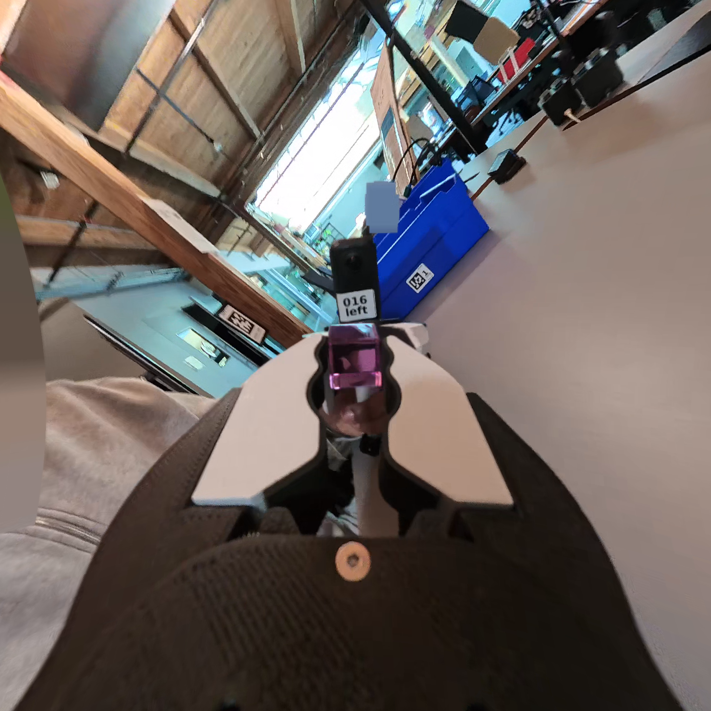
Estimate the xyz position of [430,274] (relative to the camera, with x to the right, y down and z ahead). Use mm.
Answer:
(127, -137, 503)

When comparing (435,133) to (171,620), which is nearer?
(171,620)

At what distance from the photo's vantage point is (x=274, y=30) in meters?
4.10

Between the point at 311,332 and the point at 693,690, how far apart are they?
1.99 metres

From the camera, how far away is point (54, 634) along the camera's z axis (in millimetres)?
192

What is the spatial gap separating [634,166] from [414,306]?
30.4 centimetres

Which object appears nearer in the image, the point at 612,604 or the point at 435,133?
the point at 612,604

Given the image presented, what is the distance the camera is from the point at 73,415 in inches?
12.86

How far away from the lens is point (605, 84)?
0.45 metres

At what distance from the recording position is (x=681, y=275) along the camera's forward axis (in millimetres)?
179

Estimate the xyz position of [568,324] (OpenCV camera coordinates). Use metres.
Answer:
(0.159, -0.023, 0.223)

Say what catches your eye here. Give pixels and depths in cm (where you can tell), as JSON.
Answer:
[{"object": "blue bin", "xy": [431, 246], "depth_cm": 48.3}, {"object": "white table", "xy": [577, 307], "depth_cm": 22.8}, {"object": "clear purple cube", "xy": [354, 359]}]

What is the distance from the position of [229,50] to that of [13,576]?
537.4 centimetres

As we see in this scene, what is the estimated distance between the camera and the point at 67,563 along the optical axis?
22.4 cm

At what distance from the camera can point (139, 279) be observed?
4527mm

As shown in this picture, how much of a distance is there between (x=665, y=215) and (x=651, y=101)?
0.835 ft

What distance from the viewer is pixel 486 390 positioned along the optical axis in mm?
247

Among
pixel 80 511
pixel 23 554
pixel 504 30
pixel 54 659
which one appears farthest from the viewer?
pixel 504 30
